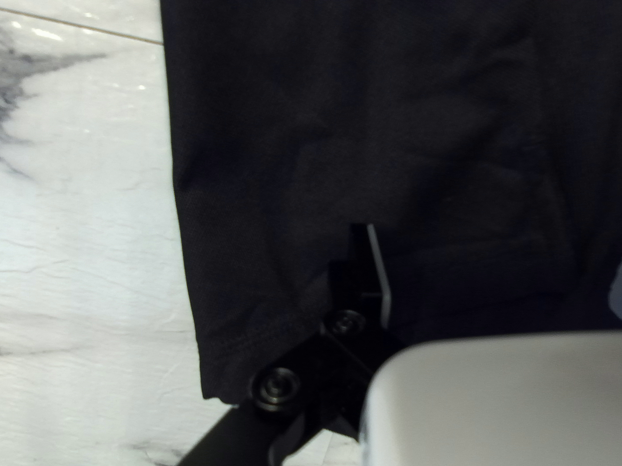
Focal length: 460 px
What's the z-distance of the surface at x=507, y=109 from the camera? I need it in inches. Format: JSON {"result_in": 5.8}
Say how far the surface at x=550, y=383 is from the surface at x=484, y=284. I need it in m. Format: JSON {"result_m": 0.106}
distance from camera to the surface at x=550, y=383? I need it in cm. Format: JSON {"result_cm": 7.2}
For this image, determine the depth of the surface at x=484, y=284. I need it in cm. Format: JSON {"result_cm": 17.4}
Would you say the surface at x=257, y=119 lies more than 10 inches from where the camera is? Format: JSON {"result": false}
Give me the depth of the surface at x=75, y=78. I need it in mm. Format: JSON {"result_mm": 143}
